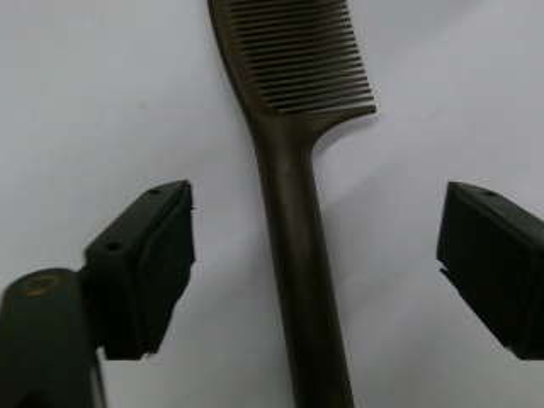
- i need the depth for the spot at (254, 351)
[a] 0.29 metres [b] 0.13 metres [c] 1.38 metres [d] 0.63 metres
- [b] 0.13 metres
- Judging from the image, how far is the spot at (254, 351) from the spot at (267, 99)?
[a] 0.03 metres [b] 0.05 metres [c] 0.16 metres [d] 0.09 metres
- [d] 0.09 metres
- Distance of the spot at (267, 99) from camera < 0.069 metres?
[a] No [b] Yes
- [a] No
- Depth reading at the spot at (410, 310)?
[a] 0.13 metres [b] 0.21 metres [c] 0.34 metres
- [a] 0.13 metres
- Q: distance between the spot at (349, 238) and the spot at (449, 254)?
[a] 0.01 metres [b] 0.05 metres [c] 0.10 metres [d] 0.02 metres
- [b] 0.05 metres
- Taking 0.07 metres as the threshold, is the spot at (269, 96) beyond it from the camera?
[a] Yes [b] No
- [a] Yes
